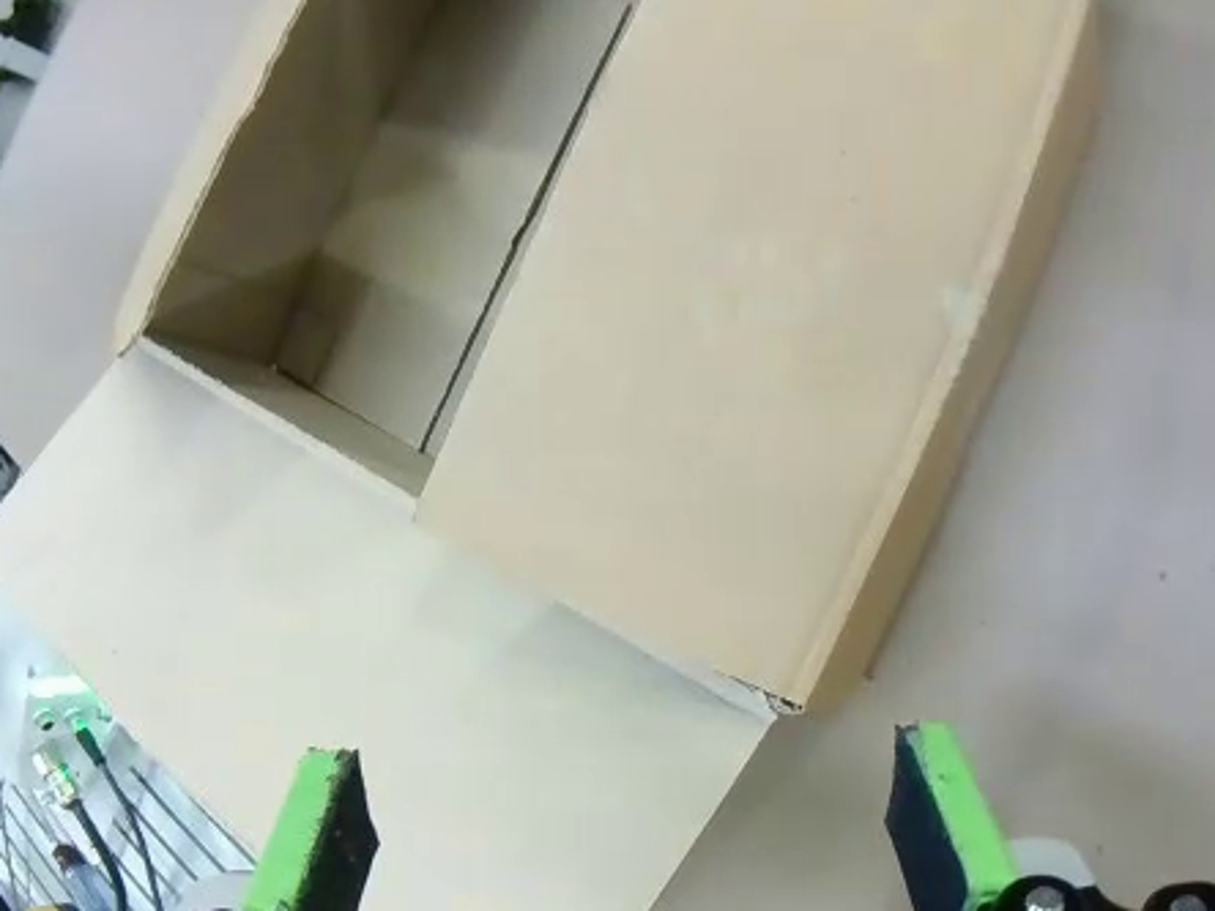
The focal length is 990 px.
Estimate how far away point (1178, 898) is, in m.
0.086
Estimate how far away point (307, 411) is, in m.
0.423
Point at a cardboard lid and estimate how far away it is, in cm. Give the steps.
Position in the image: (707, 400)
Edge pixels: (562, 175), (964, 348)
Apparent size = √((964 - 562)² + (348 - 175)²) = 438 px
Real size ≈ 12.2 cm
Depth = focal length · real size / apparent size = 990 · 12.2 / 438 = 27.6 cm
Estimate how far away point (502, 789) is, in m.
0.284
